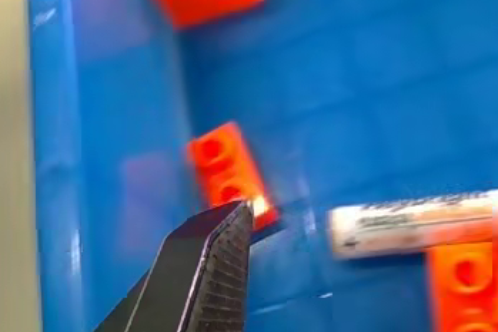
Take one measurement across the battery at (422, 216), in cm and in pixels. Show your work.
Real span ≈ 1.3 cm
Opposite edges: (420, 198), (426, 247)
Span in the image = √((426 - 420)² + (247 - 198)²) = 49 px
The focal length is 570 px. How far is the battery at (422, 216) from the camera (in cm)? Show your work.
Distance from the camera = focal length · real span / span in the image = 570 · 1.3 / 49 = 15.1 cm
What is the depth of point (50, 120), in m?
0.113
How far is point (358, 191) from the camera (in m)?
0.162
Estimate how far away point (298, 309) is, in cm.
15.3
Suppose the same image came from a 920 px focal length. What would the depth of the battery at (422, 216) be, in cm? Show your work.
Distance from the camera = focal length · real span / span in the image = 920 · 1.3 / 49 = 24.4 cm
